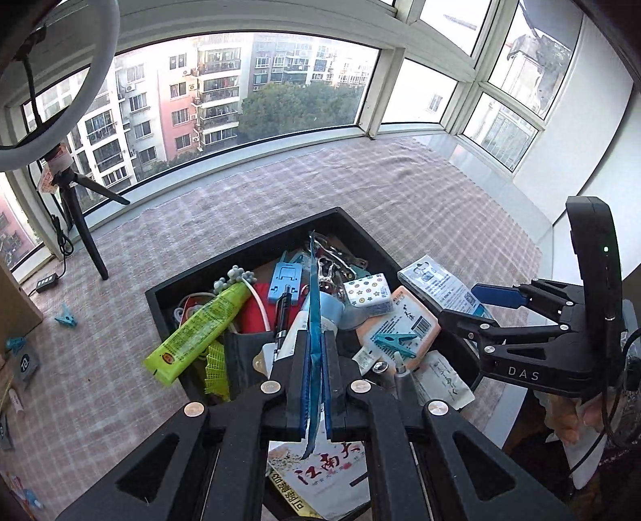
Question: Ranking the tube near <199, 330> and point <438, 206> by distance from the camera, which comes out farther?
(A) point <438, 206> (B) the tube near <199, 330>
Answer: (A) point <438, 206>

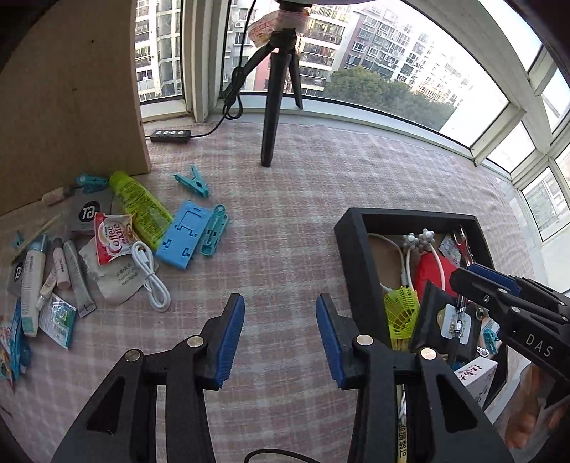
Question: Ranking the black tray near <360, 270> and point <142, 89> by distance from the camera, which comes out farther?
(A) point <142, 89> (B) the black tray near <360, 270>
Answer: (A) point <142, 89>

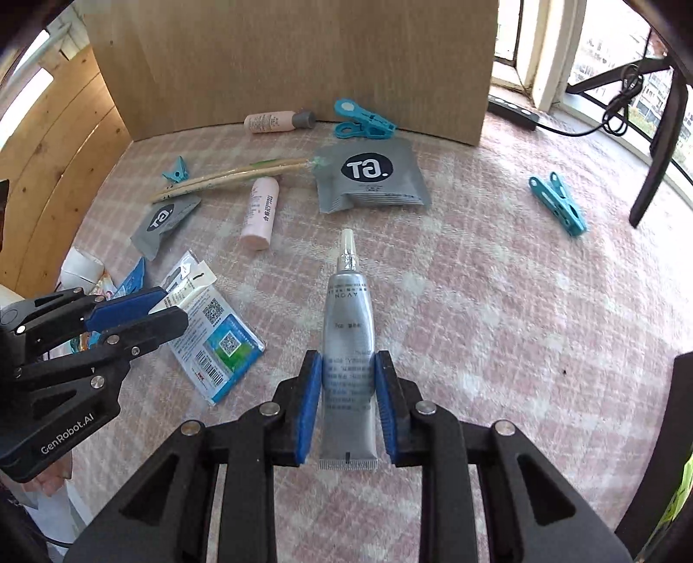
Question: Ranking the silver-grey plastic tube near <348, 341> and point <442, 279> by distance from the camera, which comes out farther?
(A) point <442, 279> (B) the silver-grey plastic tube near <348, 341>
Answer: (A) point <442, 279>

